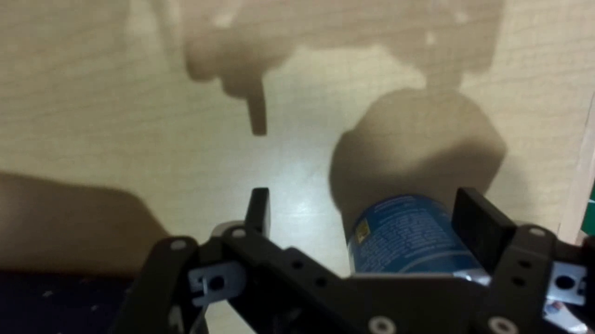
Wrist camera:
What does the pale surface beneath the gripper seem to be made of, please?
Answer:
It seems to be made of wood, or a laminate with a wood-grain finish.
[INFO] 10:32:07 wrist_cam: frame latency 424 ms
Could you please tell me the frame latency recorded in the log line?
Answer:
The recorded frame latency is 424 ms.
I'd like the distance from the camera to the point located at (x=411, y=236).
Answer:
about 0.170 m
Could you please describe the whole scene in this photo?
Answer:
A black robotic gripper reaches in from the bottom of the view, with a rounded blue container bearing pale printed text between its fingers. Below is a light surface with a wood-grain look, crossed by large brown shadows. A dark object sits at the lower left, and a bit of green shows at the right edge.
